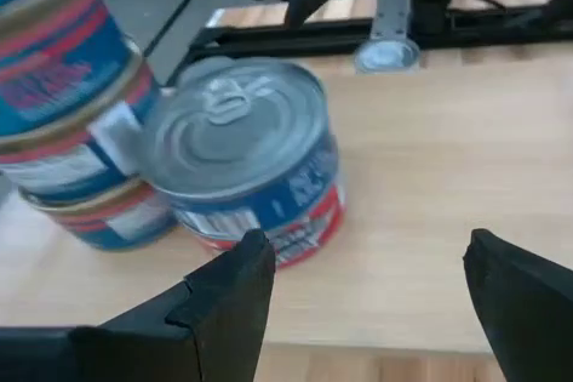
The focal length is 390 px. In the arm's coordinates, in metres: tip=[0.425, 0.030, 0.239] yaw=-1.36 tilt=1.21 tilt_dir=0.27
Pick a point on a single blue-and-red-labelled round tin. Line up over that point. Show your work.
Single blue-and-red-labelled round tin: at (245, 158)
Going straight down, the gripper lands at: (386, 356)
Offset right in the picture ~ -0.044 m
Offset up in the picture ~ 0.049 m
Picture right, in the arm's axes = (cos(yaw), sin(yaw)) = (cos(-1.36), sin(-1.36)) = (0.209, -0.978)
Picture up, in the arm's axes = (-sin(yaw), cos(yaw)) = (0.978, 0.209)
Move = offset right * picture right + offset up * picture up = -0.044 * (0.209, -0.978) + 0.049 * (0.978, 0.209) = (0.039, 0.053) m
New position = tip + move = (0.425, 0.030) + (0.039, 0.053) = (0.464, 0.083) m
Distance to move = sqrt(0.039**2 + 0.053**2) = 0.066 m
Lined up to begin with (within 0.02 m)? 0.066 >= 0.02, so no
